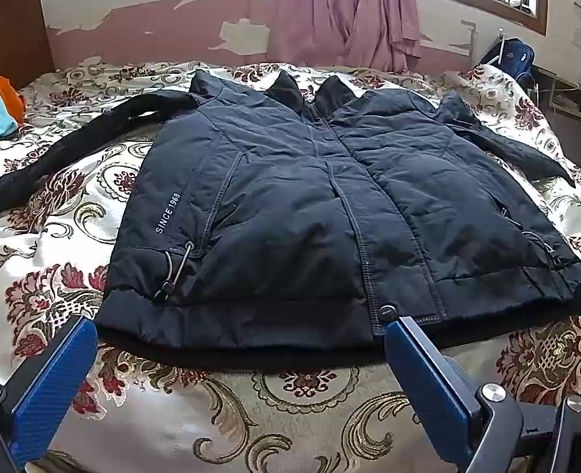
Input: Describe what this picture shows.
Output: A dark padded jacket lies spread out on a bed with floral bedding, with two blue-padded gripper jaws in the foreground and a pink cloth hanging at the back.
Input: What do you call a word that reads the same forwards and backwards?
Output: It is called a palindrome.
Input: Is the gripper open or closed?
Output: The gripper is open, with its two jaws spread wide apart.
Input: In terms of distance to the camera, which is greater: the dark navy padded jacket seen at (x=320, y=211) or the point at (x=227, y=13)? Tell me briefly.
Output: Looks like the point at (x=227, y=13).
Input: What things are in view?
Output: Jacket, floral bedding, gripper jaws, pink cloth, blue bag
